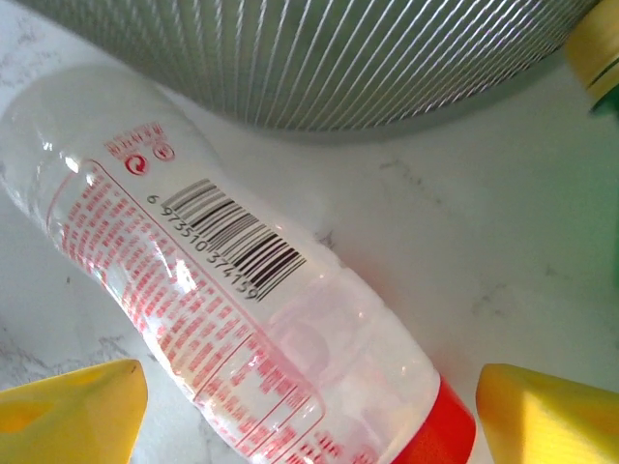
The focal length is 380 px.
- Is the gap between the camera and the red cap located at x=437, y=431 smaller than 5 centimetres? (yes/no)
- no
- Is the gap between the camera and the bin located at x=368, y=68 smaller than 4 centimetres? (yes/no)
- no
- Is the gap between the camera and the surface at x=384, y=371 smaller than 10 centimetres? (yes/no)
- yes
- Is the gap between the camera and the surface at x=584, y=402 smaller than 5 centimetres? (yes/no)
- no
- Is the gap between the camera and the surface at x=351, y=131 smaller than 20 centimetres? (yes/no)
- yes
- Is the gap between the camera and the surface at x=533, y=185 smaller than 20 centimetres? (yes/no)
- yes
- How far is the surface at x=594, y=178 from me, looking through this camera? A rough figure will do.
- ~11 centimetres
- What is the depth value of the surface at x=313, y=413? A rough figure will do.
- ~8 centimetres
